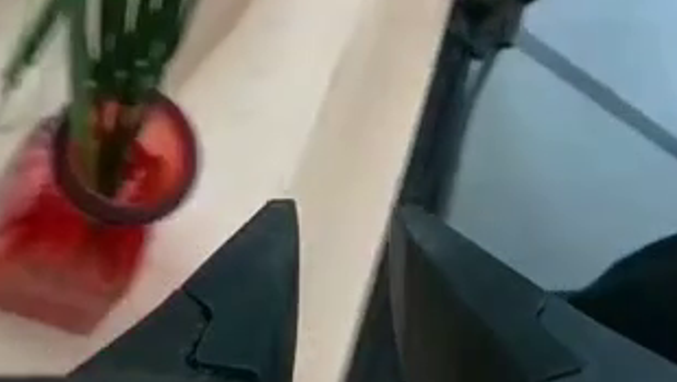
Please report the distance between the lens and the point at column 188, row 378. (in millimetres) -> Close to 57 mm.
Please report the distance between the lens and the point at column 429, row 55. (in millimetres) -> Close to 382 mm.
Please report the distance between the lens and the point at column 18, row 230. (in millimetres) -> Close to 197 mm.
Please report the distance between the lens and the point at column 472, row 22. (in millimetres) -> Close to 392 mm.
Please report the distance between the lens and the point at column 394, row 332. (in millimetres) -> Close to 319 mm.
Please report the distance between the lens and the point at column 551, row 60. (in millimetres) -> Close to 1778 mm.
